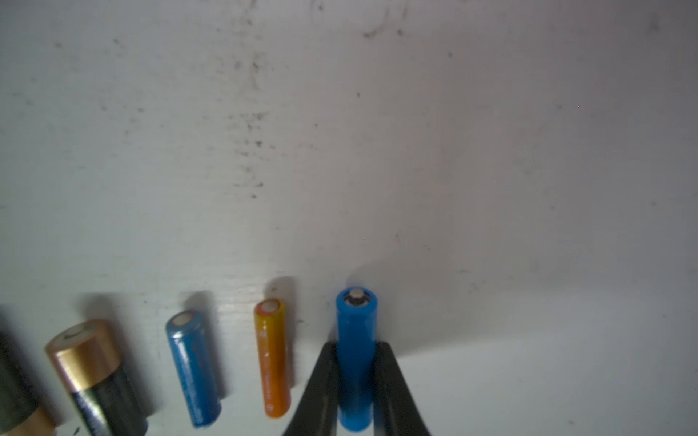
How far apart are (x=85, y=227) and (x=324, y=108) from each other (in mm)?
82

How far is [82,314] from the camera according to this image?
8.5 cm

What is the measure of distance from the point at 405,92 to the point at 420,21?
1.6 centimetres

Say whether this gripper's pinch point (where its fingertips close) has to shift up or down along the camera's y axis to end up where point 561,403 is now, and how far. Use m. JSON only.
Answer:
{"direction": "down", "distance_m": 0.028}

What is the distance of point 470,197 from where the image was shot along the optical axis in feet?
0.26

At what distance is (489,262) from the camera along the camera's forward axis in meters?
0.09

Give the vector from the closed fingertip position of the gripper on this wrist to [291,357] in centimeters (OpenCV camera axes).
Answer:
(-2.4, 0.1, 0.1)

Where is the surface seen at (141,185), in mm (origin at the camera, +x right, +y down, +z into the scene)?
(-62, -9, 73)

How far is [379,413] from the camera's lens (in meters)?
0.08

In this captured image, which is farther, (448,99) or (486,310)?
(486,310)

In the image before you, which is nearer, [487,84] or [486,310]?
[487,84]

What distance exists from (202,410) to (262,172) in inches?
3.33

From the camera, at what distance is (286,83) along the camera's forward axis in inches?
2.67

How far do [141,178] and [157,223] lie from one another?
13 mm

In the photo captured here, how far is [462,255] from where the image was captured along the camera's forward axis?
86 mm

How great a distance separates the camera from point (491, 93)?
0.07 metres

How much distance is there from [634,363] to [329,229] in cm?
14.3

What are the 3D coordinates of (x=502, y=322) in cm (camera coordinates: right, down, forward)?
(6.0, 3.9, 9.6)

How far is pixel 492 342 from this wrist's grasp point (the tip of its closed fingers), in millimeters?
57

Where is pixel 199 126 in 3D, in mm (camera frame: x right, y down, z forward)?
(-43, -24, 70)

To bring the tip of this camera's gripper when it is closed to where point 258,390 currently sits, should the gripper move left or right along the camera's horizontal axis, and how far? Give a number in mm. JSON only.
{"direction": "left", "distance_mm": 38}

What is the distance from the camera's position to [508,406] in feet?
0.36

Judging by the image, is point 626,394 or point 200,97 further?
point 626,394

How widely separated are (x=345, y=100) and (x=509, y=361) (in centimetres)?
11.5

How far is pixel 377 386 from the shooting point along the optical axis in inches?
3.10
